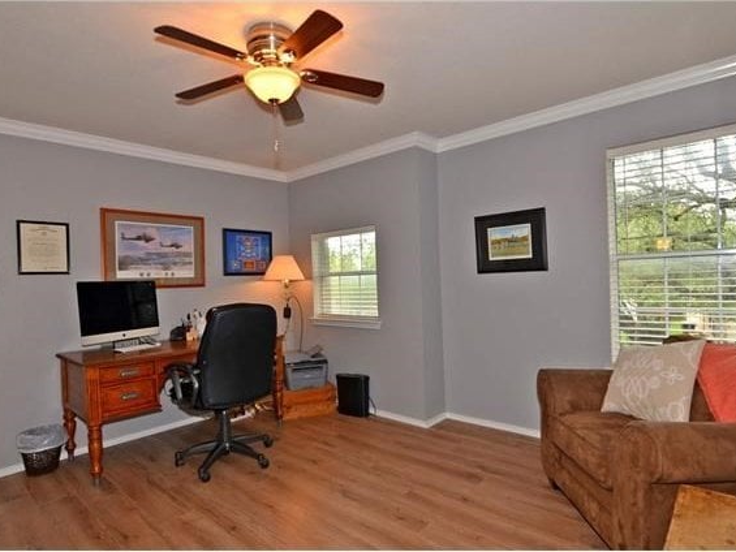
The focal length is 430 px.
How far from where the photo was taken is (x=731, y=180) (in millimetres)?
2339

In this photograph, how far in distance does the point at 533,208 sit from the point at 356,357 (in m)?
2.04

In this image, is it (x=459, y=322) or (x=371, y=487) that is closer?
(x=371, y=487)

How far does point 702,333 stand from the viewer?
2.46 m

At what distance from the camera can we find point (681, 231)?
2.52m

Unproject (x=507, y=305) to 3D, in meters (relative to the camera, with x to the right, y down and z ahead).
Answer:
(1.08, 0.23, 3.29)

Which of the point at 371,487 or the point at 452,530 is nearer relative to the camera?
the point at 452,530

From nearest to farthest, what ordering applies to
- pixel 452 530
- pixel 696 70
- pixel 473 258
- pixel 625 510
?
pixel 625 510 < pixel 452 530 < pixel 696 70 < pixel 473 258

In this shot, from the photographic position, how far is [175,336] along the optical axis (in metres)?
3.64

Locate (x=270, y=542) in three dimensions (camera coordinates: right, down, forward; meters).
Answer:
(-0.46, 1.25, 2.03)

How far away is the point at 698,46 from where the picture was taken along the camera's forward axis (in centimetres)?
216

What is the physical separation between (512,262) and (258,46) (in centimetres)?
226

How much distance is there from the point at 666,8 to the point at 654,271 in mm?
1473

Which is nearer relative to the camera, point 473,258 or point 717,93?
point 717,93

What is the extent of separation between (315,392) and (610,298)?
2529 mm

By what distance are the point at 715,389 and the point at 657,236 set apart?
1059 mm

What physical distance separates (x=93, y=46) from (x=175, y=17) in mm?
508

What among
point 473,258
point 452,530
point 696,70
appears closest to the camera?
point 452,530

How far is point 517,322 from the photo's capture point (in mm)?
3235

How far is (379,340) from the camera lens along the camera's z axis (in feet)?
12.5

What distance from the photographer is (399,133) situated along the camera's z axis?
134 inches

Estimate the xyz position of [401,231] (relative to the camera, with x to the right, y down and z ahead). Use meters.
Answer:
(0.29, -0.38, 3.61)

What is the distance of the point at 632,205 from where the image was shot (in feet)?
8.87
